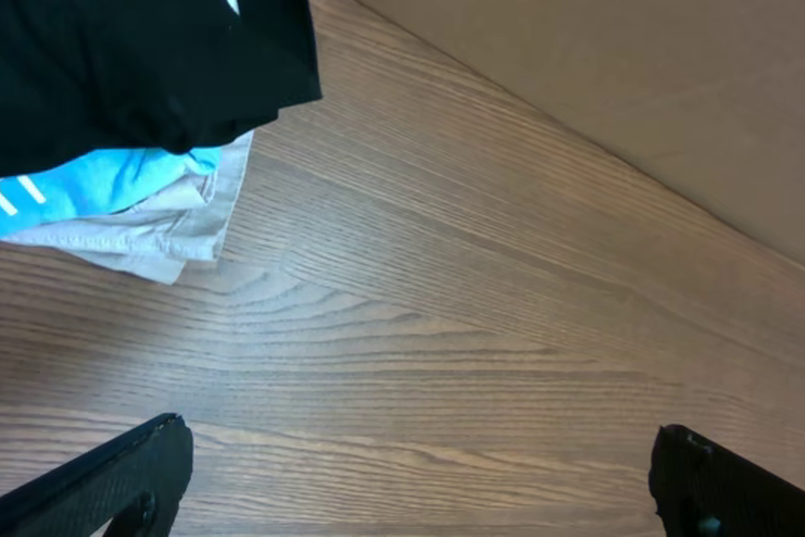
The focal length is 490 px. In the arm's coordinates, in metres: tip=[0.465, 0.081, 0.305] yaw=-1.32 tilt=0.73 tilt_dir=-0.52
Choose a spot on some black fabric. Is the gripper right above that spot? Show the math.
Black fabric: pixel (82, 75)
Where the gripper would land: (198, 329)
Error right in the image ≈ -0.067 m
Error up in the image ≈ 0.115 m
Image right, in the arm's axes = (cos(yaw), sin(yaw)) = (cos(-1.32), sin(-1.32)) = (0.248, -0.969)
Image up, in the arm's axes = (-sin(yaw), cos(yaw)) = (0.969, 0.248)
Move = error right × image right + error up × image up = -0.067 × (0.248, -0.969) + 0.115 × (0.969, 0.248) = (0.095, 0.093) m
Target = tip + move = (0.465, 0.081) + (0.095, 0.093) = (0.560, 0.174) m
Length of the move = √(0.095² + 0.093²) = 0.133 m
Lined up (within 0.02 m)? 0.133 ≥ 0.02, so no
